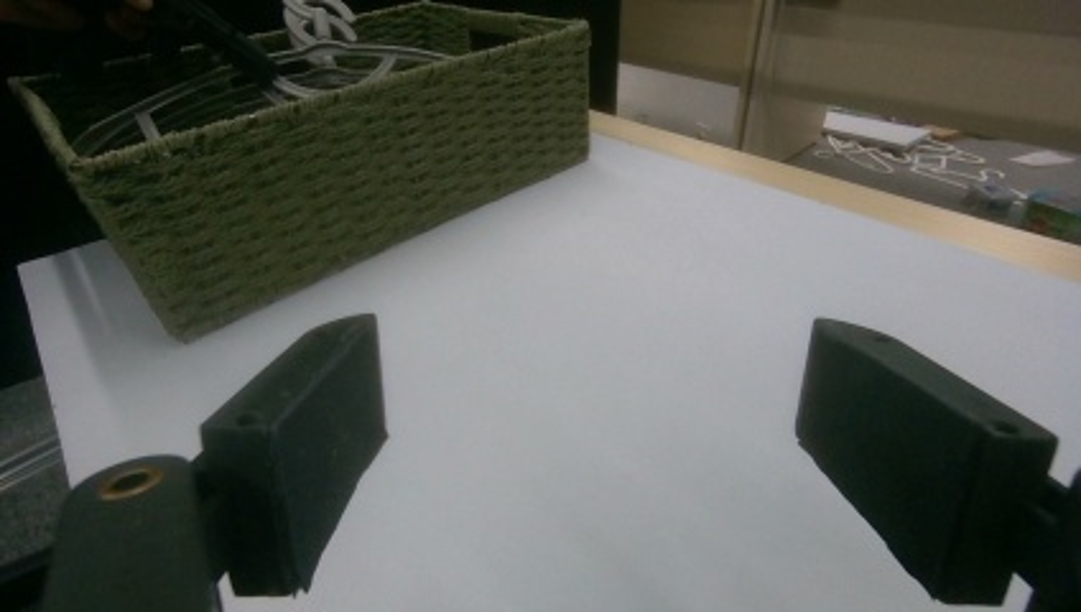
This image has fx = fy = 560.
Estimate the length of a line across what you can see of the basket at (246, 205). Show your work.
Real span ≈ 37.4 cm
Edges: (92, 211), (588, 117)
Apparent span = √((588 − 92)² + (211 − 117)²) = 505 px
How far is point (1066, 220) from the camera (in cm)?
151.5
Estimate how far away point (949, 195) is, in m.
1.77
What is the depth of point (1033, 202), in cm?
157.0
